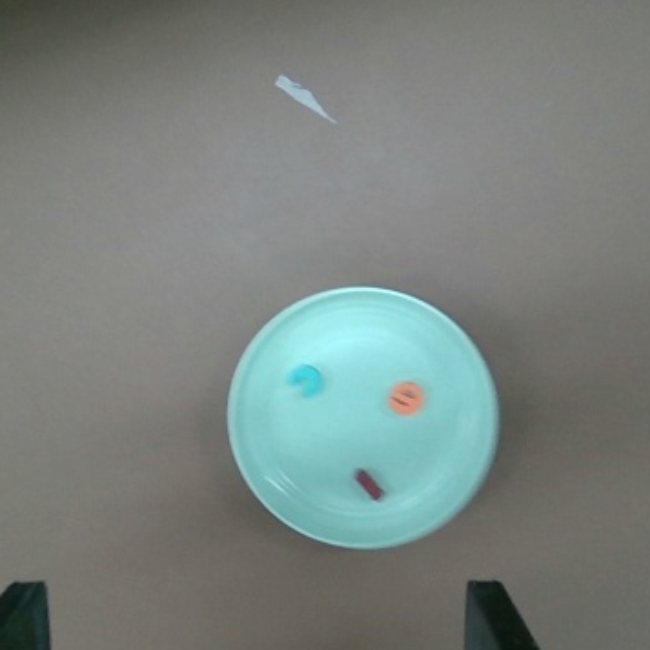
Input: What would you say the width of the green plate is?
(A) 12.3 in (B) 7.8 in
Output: B
